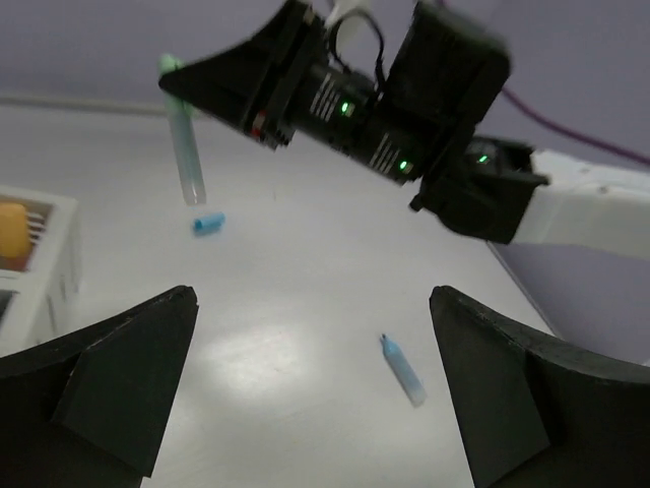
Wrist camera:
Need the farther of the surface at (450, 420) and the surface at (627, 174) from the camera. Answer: The surface at (450, 420)
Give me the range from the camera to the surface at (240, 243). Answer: About 0.578m
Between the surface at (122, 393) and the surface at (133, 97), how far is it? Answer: About 0.708m
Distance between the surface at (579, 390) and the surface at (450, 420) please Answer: About 0.541m
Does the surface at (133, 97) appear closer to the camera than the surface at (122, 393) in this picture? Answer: No
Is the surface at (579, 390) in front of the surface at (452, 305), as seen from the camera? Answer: Yes
